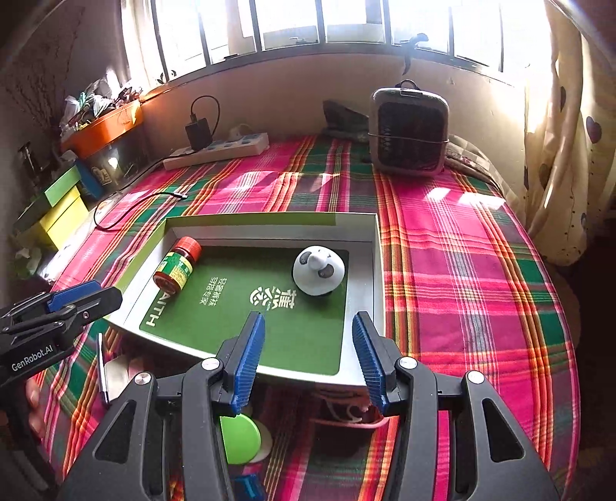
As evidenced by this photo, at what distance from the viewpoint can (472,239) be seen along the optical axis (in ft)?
0.731

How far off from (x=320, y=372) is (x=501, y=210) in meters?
0.333

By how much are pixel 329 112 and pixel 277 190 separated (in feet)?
0.862

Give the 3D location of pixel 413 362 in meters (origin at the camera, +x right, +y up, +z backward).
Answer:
(0.038, -0.037, -0.073)

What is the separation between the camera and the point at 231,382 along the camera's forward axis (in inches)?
2.75

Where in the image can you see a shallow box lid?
(375,270)

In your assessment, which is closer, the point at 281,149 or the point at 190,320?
the point at 190,320

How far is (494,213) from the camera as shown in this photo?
9.95 inches

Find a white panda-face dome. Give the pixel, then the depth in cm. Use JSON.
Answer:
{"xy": [318, 270], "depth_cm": 18.9}

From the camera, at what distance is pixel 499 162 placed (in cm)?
39.3

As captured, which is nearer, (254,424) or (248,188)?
(254,424)

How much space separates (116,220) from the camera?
1.140 ft

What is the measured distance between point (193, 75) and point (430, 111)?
21.51 inches

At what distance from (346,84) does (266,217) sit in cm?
38.3

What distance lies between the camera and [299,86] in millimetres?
413

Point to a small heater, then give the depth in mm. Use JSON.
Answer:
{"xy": [408, 131], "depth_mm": 273}

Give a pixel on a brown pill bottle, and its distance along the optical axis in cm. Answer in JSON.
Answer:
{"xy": [177, 266], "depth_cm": 20.0}

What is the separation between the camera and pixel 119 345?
17.3cm

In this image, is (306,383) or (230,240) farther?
(230,240)

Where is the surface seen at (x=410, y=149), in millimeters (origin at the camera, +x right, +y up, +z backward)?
(148, 156, -289)

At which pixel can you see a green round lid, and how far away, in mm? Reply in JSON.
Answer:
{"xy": [241, 439], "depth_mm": 100}

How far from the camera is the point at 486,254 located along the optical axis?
20.5 cm
